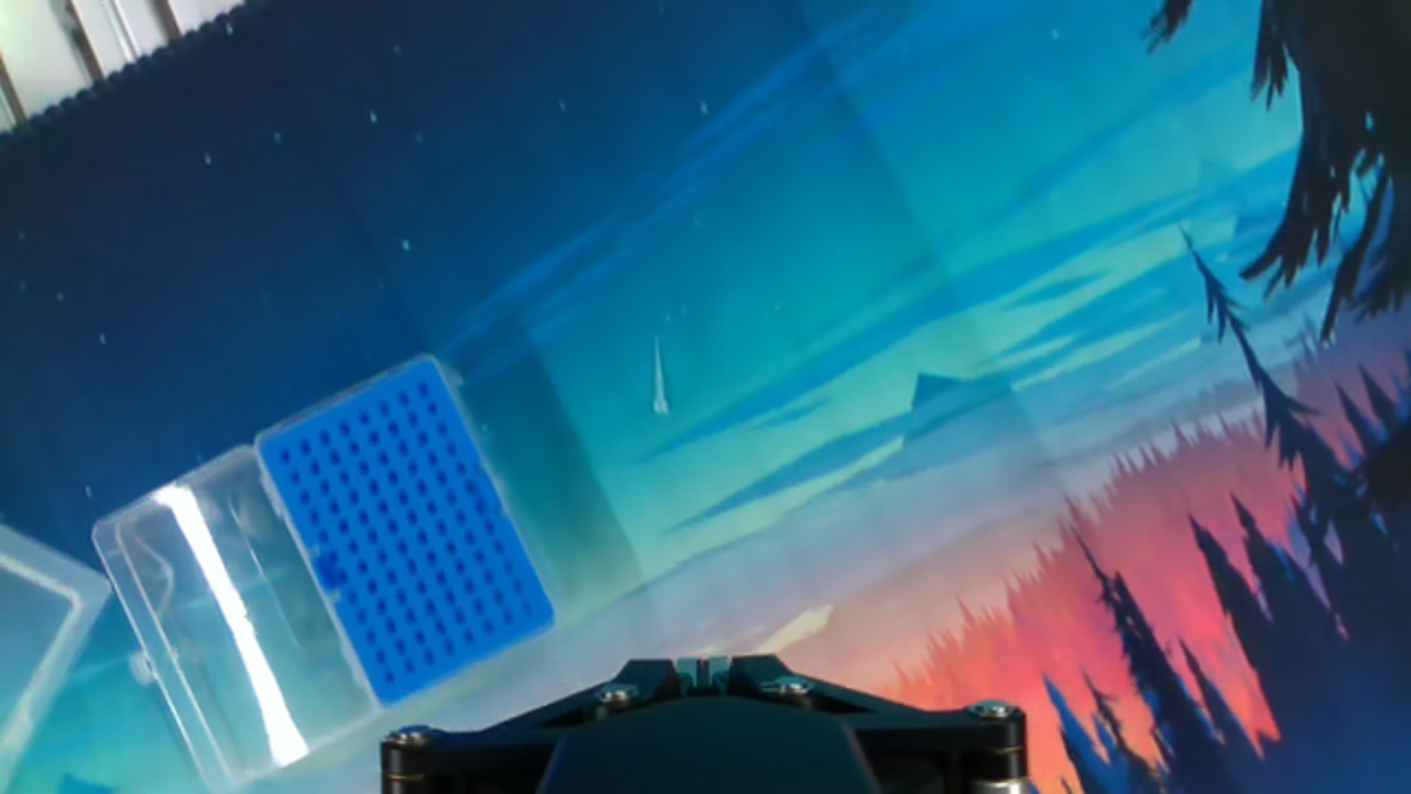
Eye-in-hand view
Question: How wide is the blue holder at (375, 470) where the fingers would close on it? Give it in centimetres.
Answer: Around 8.4 cm, I'd say.

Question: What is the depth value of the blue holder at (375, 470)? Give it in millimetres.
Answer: Somewhere near 413 mm.

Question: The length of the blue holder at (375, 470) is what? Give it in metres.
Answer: I'd say 0.124 m.

